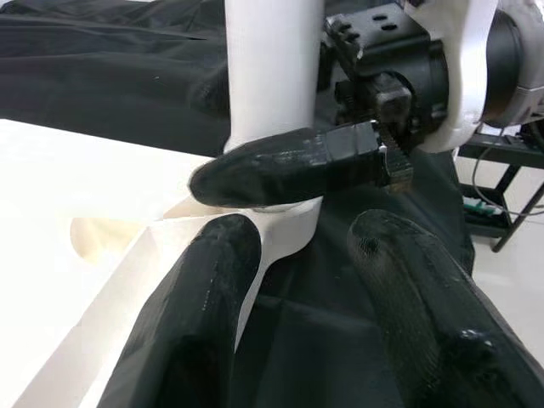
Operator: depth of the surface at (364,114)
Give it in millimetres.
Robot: approx. 146 mm
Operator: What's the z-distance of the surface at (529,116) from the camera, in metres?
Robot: approx. 0.153 m
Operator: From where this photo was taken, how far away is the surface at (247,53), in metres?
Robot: approx. 0.146 m
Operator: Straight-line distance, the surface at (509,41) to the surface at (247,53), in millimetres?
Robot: approx. 104 mm
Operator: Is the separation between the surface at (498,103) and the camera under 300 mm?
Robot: yes
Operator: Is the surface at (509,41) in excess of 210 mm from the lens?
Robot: no
